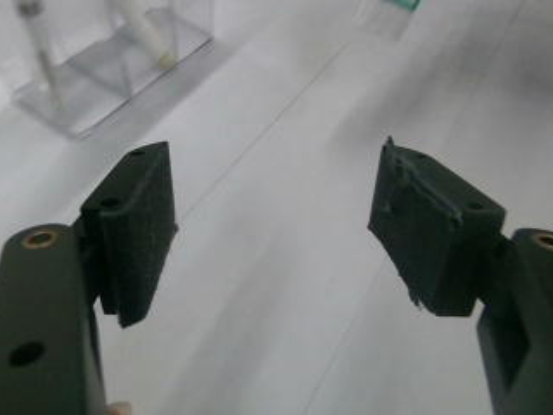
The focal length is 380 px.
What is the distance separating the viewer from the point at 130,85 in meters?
0.21

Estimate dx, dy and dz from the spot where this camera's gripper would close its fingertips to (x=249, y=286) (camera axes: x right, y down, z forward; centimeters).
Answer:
(-0.9, 4.0, 6.1)

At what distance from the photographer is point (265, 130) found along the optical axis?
0.22 meters

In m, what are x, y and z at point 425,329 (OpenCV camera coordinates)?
(0.065, 0.054, 0.170)

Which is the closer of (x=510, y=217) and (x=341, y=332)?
(x=341, y=332)

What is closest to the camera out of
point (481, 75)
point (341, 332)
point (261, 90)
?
point (341, 332)

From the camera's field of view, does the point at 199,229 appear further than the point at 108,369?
Yes

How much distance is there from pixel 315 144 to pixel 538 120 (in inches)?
6.09

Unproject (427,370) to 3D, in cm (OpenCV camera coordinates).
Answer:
(6.3, 6.8, 16.0)

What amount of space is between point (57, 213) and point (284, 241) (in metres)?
0.11

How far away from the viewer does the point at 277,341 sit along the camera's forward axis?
0.16m

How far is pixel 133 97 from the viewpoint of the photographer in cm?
22.1

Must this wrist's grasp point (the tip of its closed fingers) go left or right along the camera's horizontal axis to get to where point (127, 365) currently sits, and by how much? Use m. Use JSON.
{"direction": "left", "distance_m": 0.056}

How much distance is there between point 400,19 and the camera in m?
0.18

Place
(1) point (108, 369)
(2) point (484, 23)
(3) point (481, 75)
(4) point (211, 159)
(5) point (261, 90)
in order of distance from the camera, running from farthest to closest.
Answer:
(2) point (484, 23) → (3) point (481, 75) → (5) point (261, 90) → (4) point (211, 159) → (1) point (108, 369)

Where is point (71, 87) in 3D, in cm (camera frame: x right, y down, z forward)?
(-12.4, -7.2, 21.6)

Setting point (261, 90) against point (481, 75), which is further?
point (481, 75)

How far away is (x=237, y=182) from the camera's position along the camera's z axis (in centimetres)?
19.8

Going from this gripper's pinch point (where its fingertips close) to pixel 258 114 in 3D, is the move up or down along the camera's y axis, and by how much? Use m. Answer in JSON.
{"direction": "up", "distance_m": 0.051}

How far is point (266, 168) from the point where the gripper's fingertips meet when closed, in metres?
0.10

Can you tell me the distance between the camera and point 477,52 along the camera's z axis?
291 mm

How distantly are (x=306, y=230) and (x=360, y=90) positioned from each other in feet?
0.38

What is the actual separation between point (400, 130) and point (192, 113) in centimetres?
12.7

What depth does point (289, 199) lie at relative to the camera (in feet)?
0.65

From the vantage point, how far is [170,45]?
0.22 metres

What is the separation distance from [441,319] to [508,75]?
20.2 cm
